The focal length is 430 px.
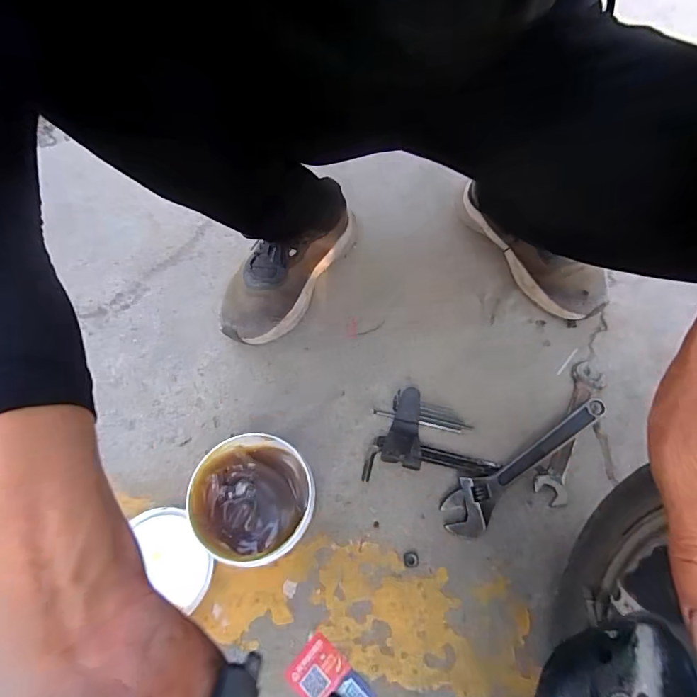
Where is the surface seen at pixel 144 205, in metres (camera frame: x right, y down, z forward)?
(-0.354, -0.248, 0.752)

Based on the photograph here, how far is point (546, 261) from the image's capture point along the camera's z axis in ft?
1.967

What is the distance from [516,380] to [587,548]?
223 millimetres

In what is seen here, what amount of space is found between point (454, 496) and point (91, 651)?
43.3cm

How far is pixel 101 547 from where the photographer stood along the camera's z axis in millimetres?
165

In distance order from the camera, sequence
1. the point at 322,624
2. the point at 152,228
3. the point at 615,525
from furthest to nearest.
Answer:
1. the point at 152,228
2. the point at 322,624
3. the point at 615,525

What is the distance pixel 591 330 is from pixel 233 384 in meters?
0.510

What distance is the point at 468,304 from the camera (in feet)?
2.100

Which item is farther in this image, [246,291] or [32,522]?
[246,291]

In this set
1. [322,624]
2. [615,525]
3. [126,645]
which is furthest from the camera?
[322,624]

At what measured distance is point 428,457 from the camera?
0.529 meters

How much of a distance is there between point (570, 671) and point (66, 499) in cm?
27.4

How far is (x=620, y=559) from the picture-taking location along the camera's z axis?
399mm

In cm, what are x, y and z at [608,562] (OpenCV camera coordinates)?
(24.6, 20.3, 40.9)

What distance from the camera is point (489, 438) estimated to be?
1.810ft

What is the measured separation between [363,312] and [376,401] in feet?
0.466

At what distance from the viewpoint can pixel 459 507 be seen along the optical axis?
506mm

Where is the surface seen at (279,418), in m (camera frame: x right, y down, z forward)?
(-0.091, 0.092, 0.572)

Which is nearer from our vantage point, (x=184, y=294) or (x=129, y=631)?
(x=129, y=631)

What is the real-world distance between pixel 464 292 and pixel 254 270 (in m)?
0.310

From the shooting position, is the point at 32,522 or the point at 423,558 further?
the point at 423,558

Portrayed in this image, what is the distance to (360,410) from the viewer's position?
578 mm

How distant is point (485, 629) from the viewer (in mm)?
462
